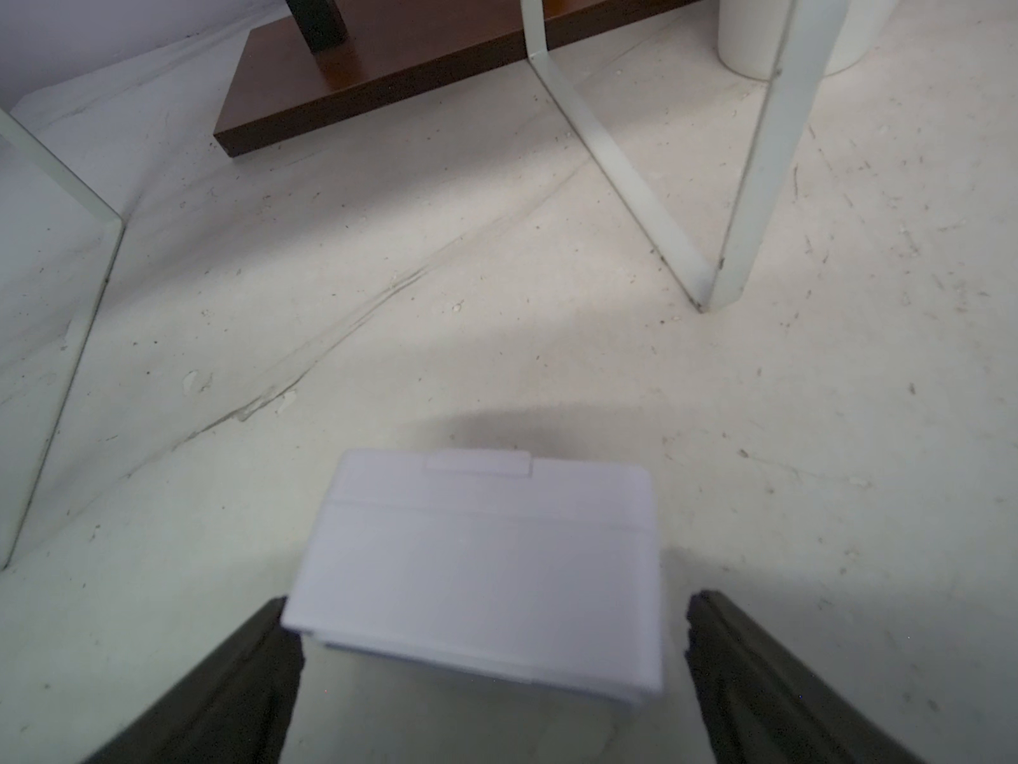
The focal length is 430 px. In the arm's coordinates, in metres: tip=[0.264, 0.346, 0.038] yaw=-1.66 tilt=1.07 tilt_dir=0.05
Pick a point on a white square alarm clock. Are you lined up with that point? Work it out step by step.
White square alarm clock: at (481, 568)
Spot straight below the gripper: (493, 617)
Offset right in the image ≈ 0.006 m, ignoring height (the point only appears left of the landing spot because of the viewpoint)
Offset up in the image ≈ 0.003 m
Image right, in the arm's axes = (cos(yaw), sin(yaw)) = (cos(-1.66), sin(-1.66)) = (-0.089, -0.996)
Image up, in the arm's axes = (-sin(yaw), cos(yaw)) = (0.996, -0.089)
Move = offset right × image right + offset up × image up = 0.006 × (-0.089, -0.996) + 0.003 × (0.996, -0.089) = (0.002, -0.006) m
Goal = tip + move = (0.264, 0.346) + (0.002, -0.006) = (0.266, 0.340) m
Distance to move = √(0.002² + (-0.006)²) = 0.006 m
Lined up (within 0.02 m)? 0.006 < 0.02, so yes
